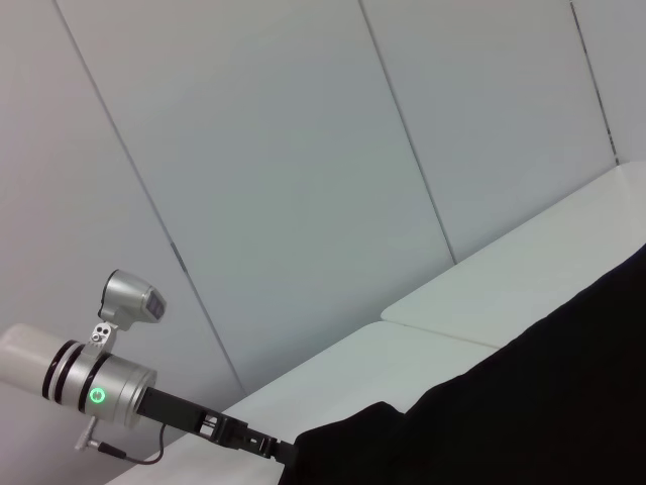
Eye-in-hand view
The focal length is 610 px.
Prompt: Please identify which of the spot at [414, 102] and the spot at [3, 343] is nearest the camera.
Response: spot at [3, 343]

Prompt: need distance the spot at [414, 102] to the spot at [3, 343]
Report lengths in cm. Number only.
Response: 67.1

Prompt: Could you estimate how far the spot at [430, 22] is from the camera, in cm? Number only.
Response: 95.4

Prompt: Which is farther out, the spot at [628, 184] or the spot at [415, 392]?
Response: spot at [628, 184]

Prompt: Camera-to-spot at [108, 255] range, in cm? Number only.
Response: 82.8

